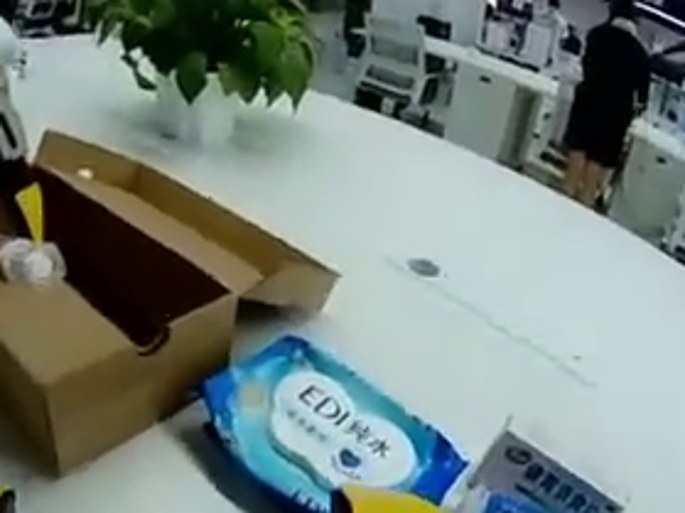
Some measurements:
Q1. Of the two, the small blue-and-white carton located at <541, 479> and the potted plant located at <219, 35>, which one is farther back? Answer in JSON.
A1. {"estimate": "potted plant"}

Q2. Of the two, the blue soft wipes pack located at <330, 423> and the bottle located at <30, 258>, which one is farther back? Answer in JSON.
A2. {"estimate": "blue soft wipes pack"}

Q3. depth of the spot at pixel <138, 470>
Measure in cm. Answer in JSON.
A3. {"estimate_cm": 30.3}

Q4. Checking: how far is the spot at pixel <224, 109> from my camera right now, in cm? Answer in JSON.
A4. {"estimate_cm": 82.0}

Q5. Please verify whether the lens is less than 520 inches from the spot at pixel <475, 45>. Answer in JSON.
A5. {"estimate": true}

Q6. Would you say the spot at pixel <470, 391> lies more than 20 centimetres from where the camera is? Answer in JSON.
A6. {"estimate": true}

